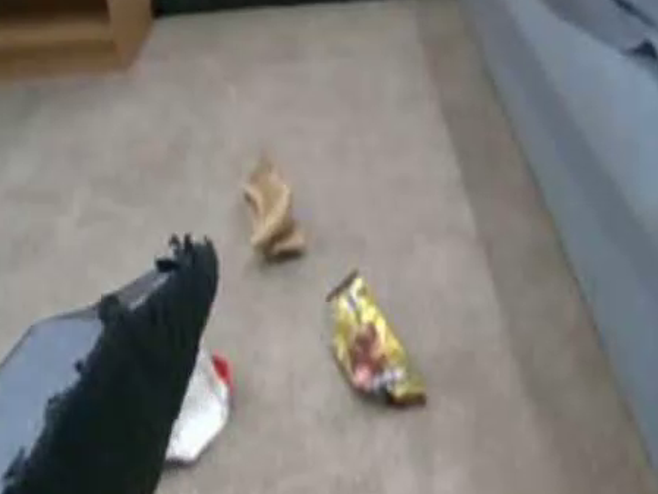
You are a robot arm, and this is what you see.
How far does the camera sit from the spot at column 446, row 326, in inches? 35.6 in
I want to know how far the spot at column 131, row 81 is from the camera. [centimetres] 166.3 cm
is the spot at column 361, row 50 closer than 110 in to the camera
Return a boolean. true
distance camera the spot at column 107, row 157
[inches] 54.2 in
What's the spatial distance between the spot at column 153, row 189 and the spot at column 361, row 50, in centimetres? 62.4 cm
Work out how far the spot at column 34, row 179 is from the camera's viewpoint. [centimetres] 133.4 cm
